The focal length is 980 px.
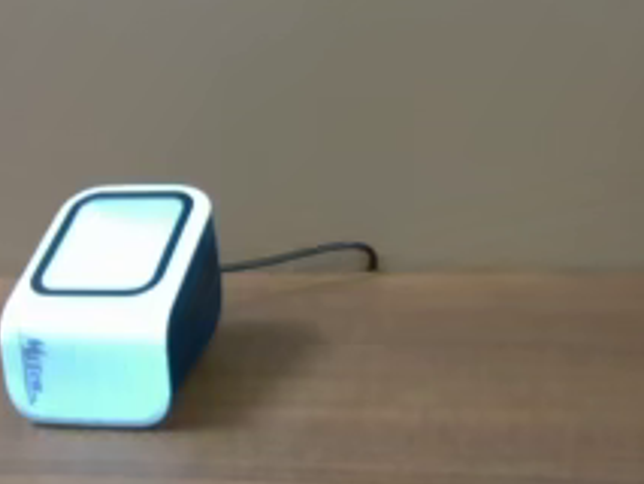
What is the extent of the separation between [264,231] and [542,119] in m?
0.196

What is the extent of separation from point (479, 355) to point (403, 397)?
5.8 cm

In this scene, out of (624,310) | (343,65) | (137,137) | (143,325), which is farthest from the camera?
(137,137)

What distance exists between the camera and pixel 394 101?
1.977ft

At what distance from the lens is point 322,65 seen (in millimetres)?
603

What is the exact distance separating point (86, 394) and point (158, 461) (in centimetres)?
5.4

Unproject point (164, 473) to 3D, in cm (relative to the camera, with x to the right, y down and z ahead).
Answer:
(-7.1, 10.7, 45.3)

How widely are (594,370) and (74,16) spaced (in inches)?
14.86

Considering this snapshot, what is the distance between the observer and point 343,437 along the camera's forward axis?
0.466 m

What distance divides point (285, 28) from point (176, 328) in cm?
20.9

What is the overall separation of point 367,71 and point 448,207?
9.9cm

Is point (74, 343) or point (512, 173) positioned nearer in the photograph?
point (74, 343)

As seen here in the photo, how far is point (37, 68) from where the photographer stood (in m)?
0.644

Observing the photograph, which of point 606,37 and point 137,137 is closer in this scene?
point 606,37

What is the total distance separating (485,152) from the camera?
23.71 inches

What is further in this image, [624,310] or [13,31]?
[13,31]

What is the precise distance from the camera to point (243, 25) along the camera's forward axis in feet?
1.981

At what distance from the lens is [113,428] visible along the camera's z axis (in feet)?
1.626

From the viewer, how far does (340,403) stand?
493 mm

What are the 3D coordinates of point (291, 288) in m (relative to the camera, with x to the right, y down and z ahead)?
(-0.018, 0.031, 0.635)

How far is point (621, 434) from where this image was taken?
441mm

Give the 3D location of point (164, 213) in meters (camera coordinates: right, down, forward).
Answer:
(-0.083, -0.015, 0.537)

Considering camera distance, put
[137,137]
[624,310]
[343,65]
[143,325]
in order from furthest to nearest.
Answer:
[137,137]
[343,65]
[624,310]
[143,325]
